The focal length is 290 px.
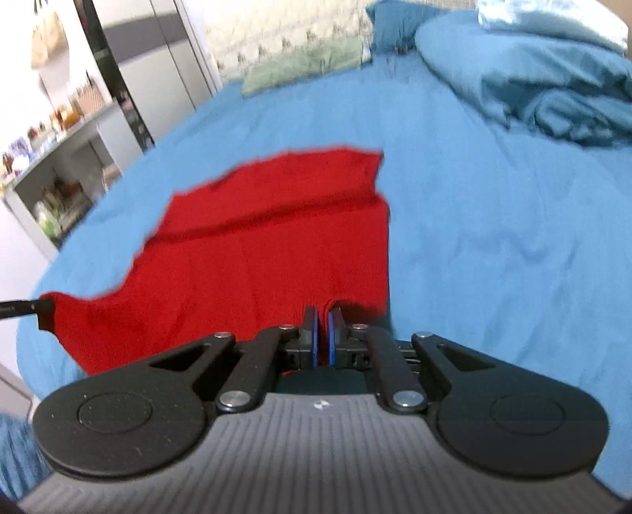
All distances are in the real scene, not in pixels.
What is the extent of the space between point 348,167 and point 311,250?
209 mm

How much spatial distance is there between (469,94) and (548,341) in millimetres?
574

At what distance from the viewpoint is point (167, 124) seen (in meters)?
1.47

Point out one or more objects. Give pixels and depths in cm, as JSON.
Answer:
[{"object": "bunched blue duvet", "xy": [545, 79], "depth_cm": 39.4}]

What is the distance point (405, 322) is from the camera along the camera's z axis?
0.29m

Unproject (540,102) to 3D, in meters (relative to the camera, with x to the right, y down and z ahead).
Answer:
(0.464, -0.310, 0.429)

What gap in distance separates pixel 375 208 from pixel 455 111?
1.285 ft

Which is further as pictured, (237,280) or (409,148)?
(409,148)

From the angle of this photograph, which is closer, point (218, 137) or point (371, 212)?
point (371, 212)

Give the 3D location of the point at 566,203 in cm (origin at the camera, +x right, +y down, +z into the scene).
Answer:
(37.9, -7.1, 33.1)

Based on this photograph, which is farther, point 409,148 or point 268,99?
point 268,99

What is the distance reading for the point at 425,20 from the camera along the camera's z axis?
1133 mm

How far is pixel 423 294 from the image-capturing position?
0.31 metres

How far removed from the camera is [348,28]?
138.0cm

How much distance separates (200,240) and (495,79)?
668 millimetres

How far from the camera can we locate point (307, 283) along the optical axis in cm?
36.9

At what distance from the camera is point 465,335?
0.849ft

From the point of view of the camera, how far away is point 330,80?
3.744 ft
